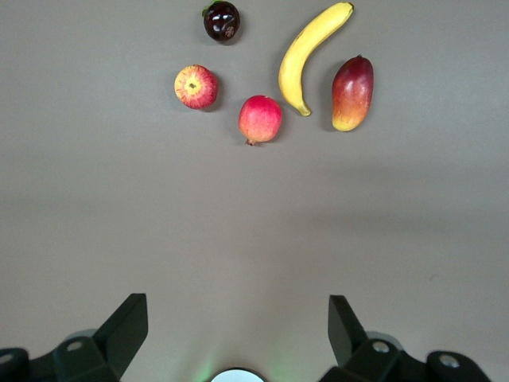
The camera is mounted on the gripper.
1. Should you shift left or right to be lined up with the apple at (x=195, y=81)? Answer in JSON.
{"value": "left"}
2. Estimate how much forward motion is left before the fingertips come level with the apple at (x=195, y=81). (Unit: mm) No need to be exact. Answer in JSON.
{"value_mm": 365}
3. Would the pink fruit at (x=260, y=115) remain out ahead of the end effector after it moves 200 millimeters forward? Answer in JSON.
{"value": true}
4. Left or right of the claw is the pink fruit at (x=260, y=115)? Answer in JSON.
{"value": "right"}
